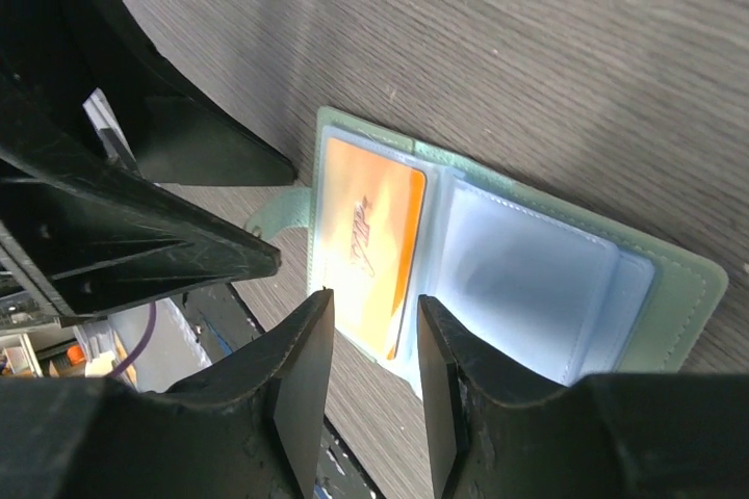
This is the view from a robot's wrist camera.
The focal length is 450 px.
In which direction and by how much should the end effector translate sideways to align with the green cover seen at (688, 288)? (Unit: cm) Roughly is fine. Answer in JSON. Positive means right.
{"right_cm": 8}
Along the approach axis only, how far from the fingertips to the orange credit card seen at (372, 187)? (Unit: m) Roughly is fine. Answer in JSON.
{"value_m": 0.05}
